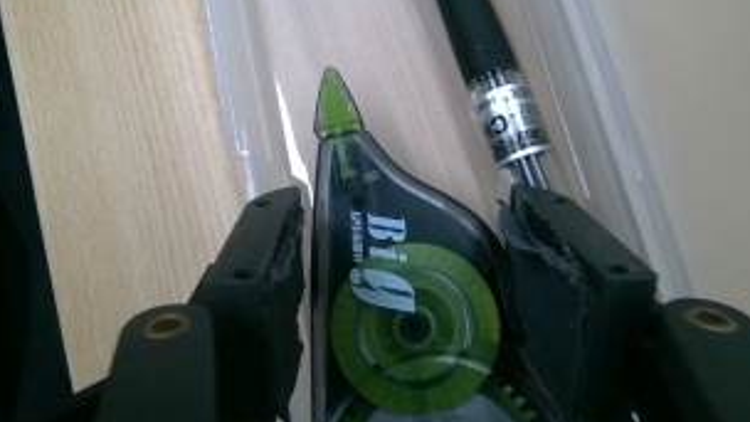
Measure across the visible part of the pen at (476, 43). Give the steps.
Actual size ≈ 1.1 cm
Opposite edges: (454, 52), (504, 32)
Size in pixels = √((504 − 454)² + (52 − 32)²) = 54 px
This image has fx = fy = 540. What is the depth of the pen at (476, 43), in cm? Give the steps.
Distance from the camera = focal length × actual size / size in pixels = 540 × 1.1 / 54 = 11.0 cm
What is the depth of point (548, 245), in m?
0.080
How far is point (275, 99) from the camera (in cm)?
13.3
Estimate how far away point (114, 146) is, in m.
0.139
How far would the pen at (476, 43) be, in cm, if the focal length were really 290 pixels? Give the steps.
Distance from the camera = focal length × actual size / size in pixels = 290 × 1.1 / 54 = 5.9 cm
